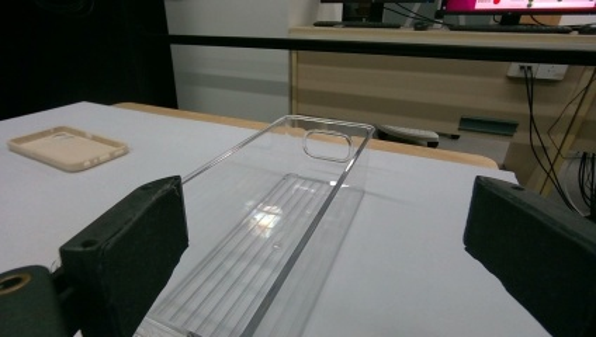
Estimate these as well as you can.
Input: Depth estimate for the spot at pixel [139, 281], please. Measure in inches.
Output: Approximately 2.6 in.
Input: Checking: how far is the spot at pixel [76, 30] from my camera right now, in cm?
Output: That's 134.8 cm.
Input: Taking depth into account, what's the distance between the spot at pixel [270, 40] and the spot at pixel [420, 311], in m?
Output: Somewhere around 1.166 m.
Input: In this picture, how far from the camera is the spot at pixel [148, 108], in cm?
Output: Maybe 68.1 cm.
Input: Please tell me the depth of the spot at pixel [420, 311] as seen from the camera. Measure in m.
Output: About 0.196 m.
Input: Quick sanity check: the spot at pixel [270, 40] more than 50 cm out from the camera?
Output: Yes
